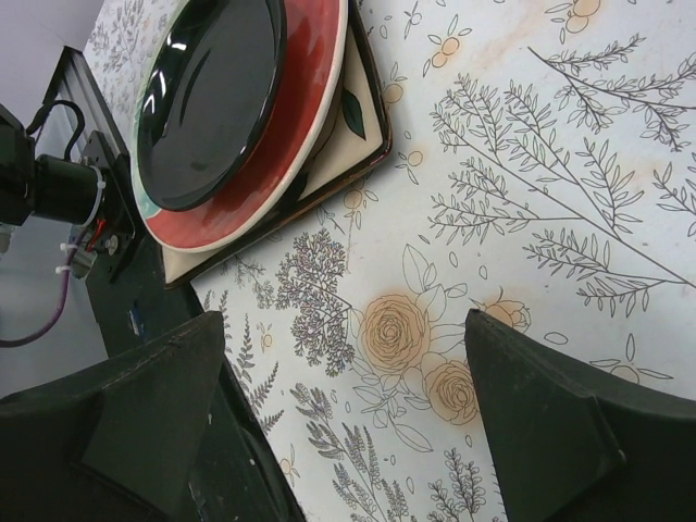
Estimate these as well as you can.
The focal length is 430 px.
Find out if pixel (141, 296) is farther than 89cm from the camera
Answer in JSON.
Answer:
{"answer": false}
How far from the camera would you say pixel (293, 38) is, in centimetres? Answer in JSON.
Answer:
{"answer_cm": 25.8}
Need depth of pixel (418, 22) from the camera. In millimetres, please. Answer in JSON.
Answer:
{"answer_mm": 228}
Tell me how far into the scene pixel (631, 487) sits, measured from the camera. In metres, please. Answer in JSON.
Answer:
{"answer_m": 0.063}
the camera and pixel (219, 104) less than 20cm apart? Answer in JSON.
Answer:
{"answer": false}
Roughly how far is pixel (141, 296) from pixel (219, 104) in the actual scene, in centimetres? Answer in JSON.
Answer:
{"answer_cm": 20.3}
